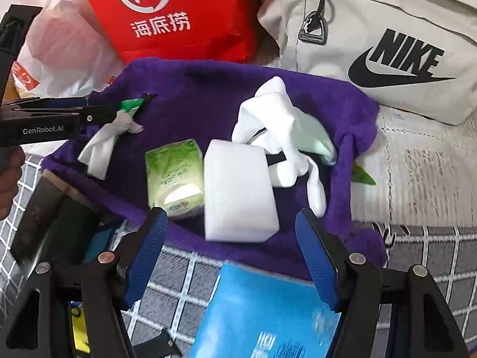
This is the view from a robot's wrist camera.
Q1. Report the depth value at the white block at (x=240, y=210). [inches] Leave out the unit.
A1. 6.5

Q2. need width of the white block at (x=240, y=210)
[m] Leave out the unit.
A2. 0.055

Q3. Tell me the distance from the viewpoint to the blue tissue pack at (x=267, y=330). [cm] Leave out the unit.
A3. 10.7

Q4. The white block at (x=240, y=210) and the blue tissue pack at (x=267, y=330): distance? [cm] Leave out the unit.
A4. 8.7

